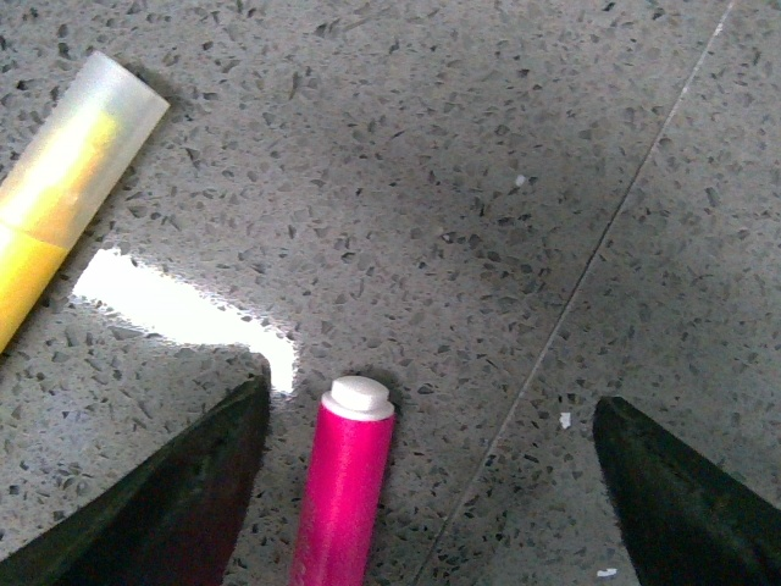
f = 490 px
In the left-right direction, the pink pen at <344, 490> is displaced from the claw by 1.7cm to the left.
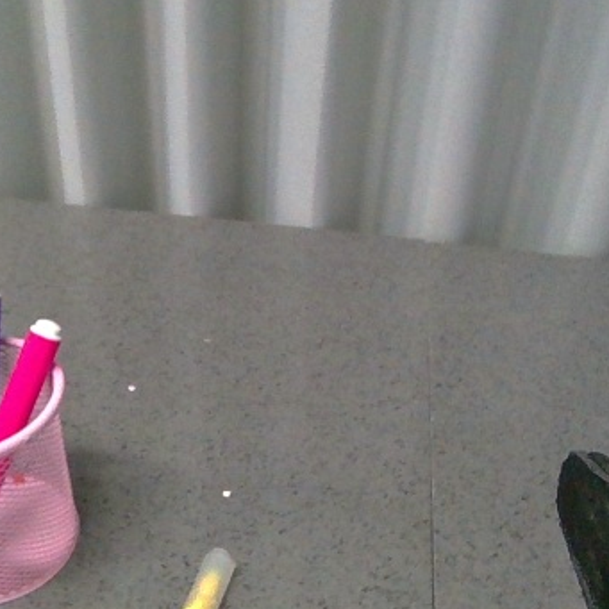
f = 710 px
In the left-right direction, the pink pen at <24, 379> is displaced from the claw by 9.4cm to the left.
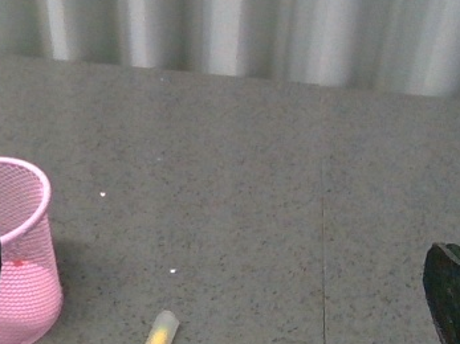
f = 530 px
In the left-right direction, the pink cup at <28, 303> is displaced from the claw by 9.7cm to the left.
